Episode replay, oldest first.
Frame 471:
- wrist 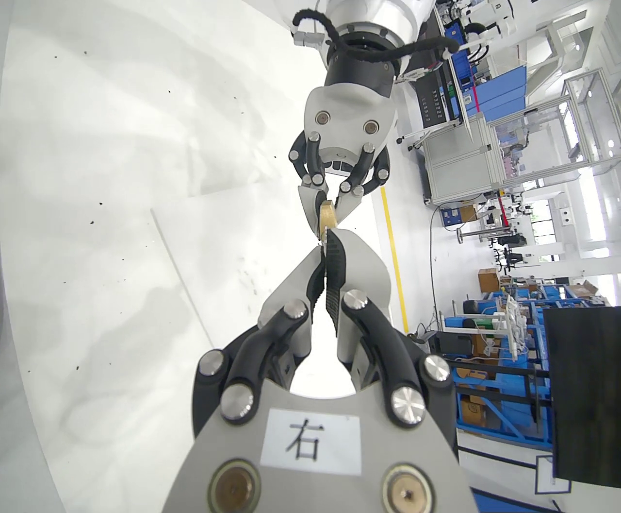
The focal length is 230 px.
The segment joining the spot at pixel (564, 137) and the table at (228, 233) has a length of 3.877 metres.
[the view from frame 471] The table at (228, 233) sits 0.308 metres from the camera.
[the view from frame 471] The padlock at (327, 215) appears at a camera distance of 0.168 metres.
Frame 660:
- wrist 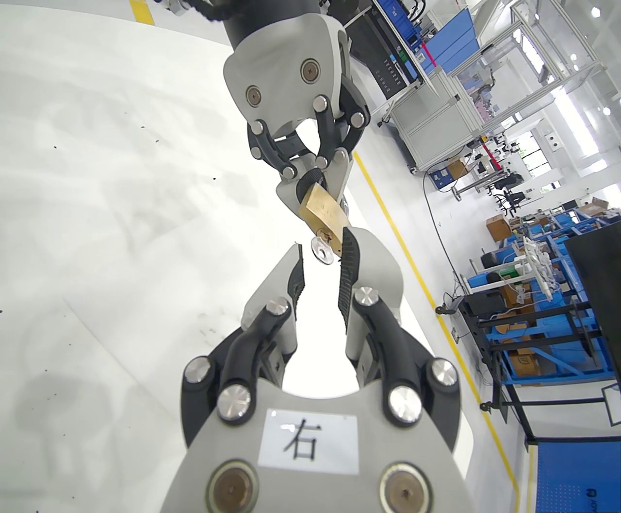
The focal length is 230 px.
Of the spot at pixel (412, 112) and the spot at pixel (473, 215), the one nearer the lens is the spot at pixel (412, 112).
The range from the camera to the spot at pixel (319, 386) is 0.301 metres.
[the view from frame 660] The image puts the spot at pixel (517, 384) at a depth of 2.129 metres.
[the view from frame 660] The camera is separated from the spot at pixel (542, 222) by 4.846 metres.
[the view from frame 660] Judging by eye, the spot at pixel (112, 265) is 0.213 metres from the camera.
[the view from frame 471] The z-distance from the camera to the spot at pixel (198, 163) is 0.293 metres.
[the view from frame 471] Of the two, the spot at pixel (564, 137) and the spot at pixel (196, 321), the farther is the spot at pixel (564, 137).
